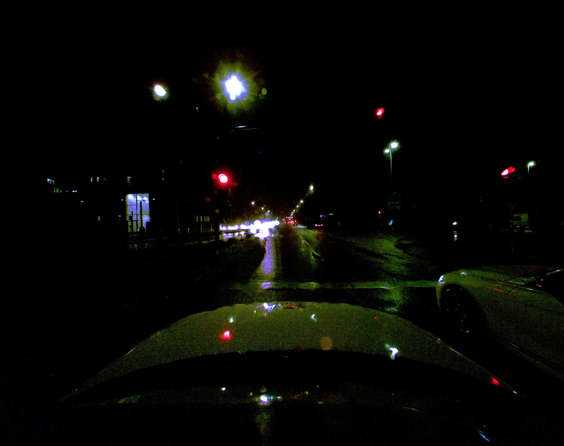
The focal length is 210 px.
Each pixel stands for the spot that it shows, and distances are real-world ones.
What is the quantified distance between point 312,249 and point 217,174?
642cm

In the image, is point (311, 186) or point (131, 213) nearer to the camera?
point (131, 213)

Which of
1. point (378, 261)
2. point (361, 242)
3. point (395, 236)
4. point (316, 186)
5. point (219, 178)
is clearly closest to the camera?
point (378, 261)

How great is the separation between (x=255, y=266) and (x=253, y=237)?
9815 mm

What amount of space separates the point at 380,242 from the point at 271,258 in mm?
9037

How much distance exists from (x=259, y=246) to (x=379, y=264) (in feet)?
25.1

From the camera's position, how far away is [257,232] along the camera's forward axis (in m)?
16.7

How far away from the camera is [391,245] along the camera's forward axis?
12.9m

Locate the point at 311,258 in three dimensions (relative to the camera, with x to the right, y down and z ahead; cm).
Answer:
(108, 152, 892)

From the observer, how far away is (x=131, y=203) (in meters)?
27.9

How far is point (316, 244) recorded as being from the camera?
47.2 feet

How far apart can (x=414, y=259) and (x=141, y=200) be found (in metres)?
32.2

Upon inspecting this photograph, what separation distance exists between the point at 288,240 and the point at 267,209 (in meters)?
25.8

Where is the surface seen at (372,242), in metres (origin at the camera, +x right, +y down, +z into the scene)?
(5.96, 1.42, 14.57)

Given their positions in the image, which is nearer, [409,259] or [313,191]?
[409,259]

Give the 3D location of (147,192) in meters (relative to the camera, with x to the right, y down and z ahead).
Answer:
(-28.03, -5.76, 42.76)

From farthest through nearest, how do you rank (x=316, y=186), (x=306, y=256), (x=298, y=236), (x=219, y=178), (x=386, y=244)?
(x=316, y=186) > (x=298, y=236) > (x=386, y=244) > (x=306, y=256) > (x=219, y=178)

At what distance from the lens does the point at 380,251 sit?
33.9 feet

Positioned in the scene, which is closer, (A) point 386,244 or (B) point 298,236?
(A) point 386,244

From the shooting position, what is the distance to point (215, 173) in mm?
8821

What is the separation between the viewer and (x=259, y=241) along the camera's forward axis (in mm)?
15061

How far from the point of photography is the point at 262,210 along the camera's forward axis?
4229 cm

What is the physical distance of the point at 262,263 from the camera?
313 inches
